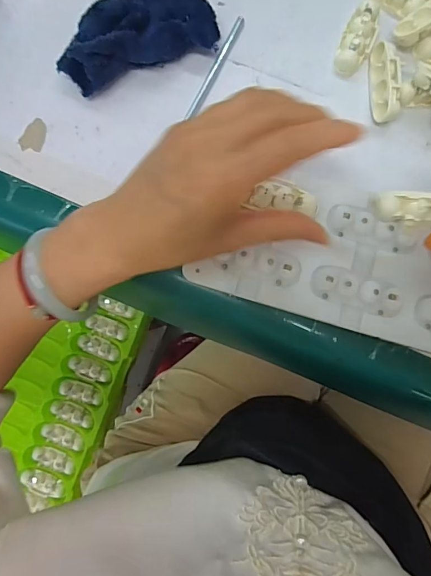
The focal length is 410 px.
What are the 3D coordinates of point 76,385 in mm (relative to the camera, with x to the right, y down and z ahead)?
(-190, 132, 568)

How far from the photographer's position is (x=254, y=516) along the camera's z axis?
11.09 inches

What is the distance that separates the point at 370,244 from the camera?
293 mm

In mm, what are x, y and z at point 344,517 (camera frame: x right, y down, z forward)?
(85, 150, 284)

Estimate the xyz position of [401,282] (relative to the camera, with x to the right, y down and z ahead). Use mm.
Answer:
(131, -5, 290)

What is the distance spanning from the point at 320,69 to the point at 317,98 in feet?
0.079

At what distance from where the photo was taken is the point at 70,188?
314 millimetres

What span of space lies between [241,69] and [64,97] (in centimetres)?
14.4

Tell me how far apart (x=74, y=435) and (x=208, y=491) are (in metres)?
0.337

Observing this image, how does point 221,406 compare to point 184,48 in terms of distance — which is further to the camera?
point 221,406

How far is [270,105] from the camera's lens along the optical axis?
199 millimetres

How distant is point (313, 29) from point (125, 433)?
0.441 m

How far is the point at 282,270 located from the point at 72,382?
399mm

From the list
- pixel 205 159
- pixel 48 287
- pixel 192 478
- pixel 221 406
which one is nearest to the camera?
pixel 205 159

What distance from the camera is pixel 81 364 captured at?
57.2 cm

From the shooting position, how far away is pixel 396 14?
0.318 meters

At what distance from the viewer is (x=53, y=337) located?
556 mm

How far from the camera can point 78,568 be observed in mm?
220

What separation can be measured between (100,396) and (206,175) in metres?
0.453

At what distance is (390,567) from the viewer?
247 mm

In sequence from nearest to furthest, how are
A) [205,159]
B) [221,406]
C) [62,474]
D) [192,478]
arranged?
[205,159], [192,478], [221,406], [62,474]

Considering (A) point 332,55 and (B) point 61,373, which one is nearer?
(A) point 332,55

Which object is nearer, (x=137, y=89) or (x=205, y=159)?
(x=205, y=159)
